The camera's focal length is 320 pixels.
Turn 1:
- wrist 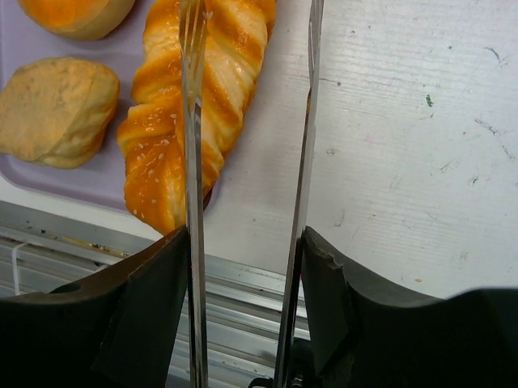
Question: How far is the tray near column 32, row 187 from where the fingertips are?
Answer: The gap between the jaw tips and the tray near column 32, row 187 is about 0.258 metres.

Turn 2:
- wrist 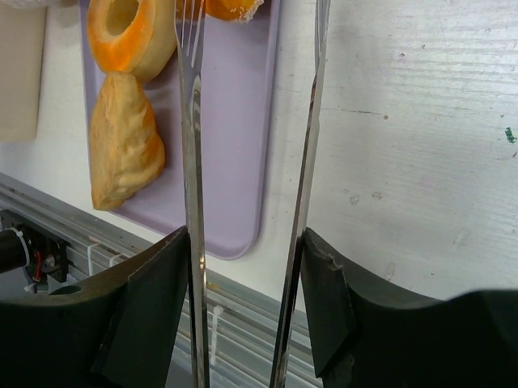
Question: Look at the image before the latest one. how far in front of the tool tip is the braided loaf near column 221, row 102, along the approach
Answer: Along the gripper's pointing direction, the braided loaf near column 221, row 102 lies ahead of the fingertips by 0.084 metres.

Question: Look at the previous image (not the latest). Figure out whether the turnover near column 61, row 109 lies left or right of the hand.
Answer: Relative to the gripper, the turnover near column 61, row 109 is on the left.

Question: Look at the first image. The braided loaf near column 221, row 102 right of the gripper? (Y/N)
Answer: N

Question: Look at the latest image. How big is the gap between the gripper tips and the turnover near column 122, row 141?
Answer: The turnover near column 122, row 141 is located 0.146 metres from the end effector's fingertips.

